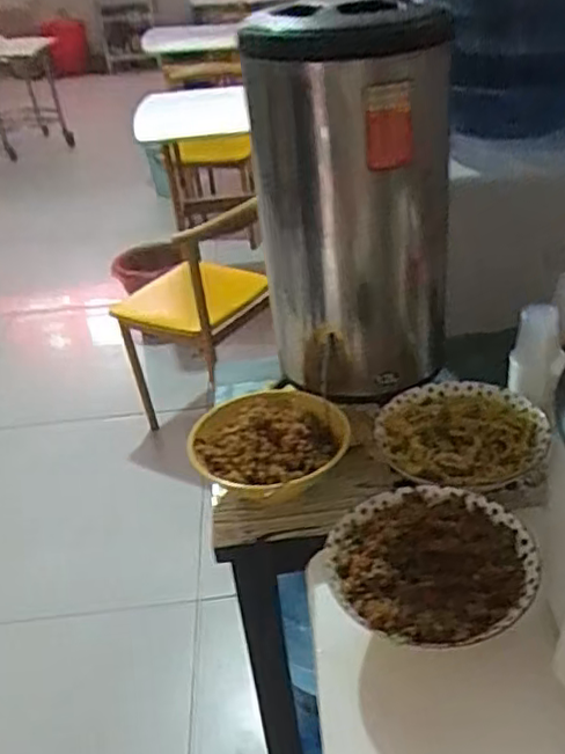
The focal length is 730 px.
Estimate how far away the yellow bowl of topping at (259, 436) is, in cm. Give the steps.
Edges: (187, 443), (350, 442)
Physical size ≈ 19.5 cm
Size in pixels = √((350 − 187)² + (443 − 442)²) = 163 px
Depth = focal length × physical size ÷ size in pixels = 730 × 19.5 ÷ 163 = 87.3 cm
